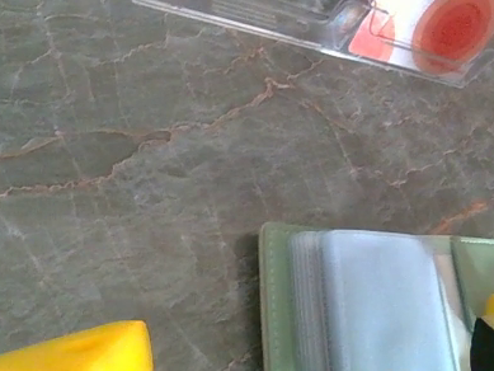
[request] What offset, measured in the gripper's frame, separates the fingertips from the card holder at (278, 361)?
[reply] left by 1.0 cm / down by 6.5 cm / forward by 5.4 cm
